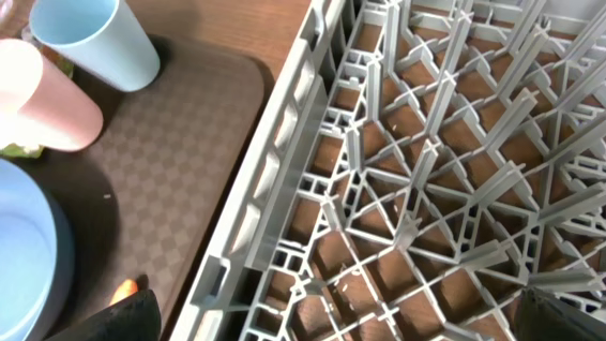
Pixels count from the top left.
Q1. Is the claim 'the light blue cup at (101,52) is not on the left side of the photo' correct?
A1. No.

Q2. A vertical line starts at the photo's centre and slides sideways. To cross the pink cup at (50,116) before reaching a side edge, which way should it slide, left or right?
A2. Left.

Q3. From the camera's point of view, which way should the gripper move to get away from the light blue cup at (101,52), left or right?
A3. Right.

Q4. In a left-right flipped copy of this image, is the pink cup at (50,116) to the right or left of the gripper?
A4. Right.

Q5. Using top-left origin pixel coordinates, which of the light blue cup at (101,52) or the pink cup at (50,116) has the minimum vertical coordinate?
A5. The light blue cup.

